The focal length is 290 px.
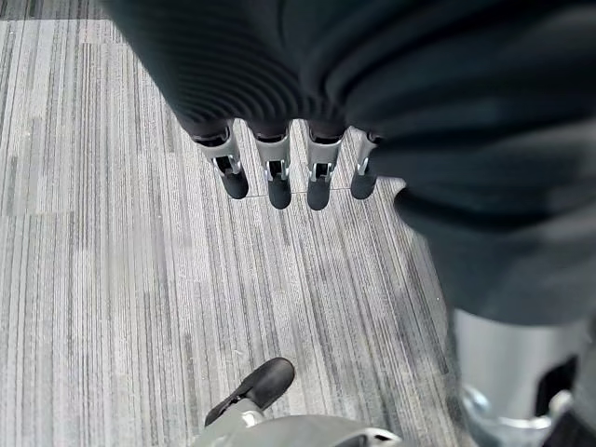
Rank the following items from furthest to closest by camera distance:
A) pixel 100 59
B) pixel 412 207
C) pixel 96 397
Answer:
pixel 100 59
pixel 96 397
pixel 412 207

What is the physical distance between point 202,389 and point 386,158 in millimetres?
569

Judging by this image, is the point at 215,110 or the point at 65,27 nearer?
the point at 215,110

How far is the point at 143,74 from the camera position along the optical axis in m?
0.688

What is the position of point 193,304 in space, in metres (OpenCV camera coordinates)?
(-0.212, 0.121, 0.558)

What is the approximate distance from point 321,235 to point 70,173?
0.529 meters

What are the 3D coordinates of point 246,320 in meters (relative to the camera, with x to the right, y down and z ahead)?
(-0.113, 0.157, 0.569)

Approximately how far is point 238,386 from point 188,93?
1.830ft

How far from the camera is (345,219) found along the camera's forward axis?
26.98 inches

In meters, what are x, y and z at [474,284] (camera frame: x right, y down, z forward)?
(0.040, 0.010, 0.068)

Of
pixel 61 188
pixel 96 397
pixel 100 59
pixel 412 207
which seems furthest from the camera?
pixel 100 59

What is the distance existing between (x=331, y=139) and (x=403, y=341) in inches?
23.77

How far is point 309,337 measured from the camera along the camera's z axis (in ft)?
1.918

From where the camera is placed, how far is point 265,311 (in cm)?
58.2

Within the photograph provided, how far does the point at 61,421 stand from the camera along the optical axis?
1.519 feet

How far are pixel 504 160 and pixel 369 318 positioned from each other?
2.003 feet

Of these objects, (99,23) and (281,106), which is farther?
(99,23)

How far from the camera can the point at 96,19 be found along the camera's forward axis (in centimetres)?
70.3

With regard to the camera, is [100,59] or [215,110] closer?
[215,110]

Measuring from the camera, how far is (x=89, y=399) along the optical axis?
48.0 centimetres

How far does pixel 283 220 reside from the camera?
0.650 metres

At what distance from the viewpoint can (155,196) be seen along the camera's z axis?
605 millimetres

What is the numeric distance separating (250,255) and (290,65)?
562 millimetres
